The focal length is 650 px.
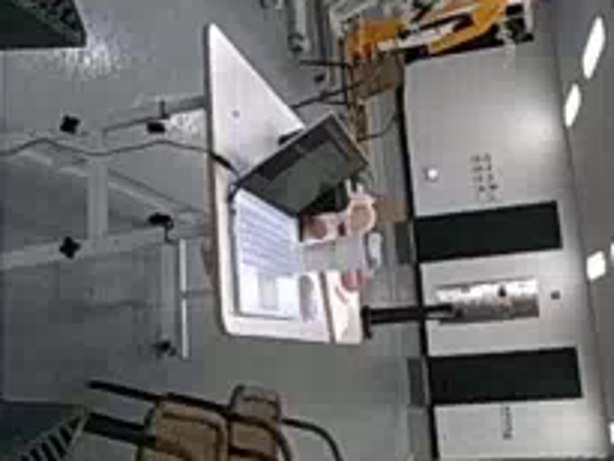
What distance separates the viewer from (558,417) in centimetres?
880.0

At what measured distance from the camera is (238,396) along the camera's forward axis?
184.6 cm

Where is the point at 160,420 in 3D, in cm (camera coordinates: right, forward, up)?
(-32.0, 143.0, -41.5)

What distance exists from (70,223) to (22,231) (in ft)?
0.693

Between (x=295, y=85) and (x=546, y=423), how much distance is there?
21.702ft

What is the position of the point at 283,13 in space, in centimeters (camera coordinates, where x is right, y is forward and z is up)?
(-16.1, 436.8, 146.8)

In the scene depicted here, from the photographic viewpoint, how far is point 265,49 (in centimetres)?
390.9

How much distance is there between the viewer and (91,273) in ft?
6.449

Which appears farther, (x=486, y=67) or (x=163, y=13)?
(x=486, y=67)

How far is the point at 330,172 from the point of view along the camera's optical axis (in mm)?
1430

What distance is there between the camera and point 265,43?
392.4cm

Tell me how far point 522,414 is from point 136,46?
8.123 meters

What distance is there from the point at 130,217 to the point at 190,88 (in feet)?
2.824

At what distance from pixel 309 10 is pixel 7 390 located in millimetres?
4041

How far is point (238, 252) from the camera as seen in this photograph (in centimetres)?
119.5

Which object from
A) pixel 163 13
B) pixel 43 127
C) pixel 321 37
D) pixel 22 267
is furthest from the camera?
pixel 321 37

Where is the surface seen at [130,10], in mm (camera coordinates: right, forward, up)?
(-650, 2394, 813)

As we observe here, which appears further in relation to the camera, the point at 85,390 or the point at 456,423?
the point at 456,423

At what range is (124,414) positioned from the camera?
205.8 centimetres

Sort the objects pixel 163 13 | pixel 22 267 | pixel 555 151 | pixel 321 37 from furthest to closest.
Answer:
pixel 555 151 > pixel 321 37 > pixel 163 13 > pixel 22 267

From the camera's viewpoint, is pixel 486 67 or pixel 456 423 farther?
pixel 456 423

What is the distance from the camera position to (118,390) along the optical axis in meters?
1.859

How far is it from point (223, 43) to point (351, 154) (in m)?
0.353
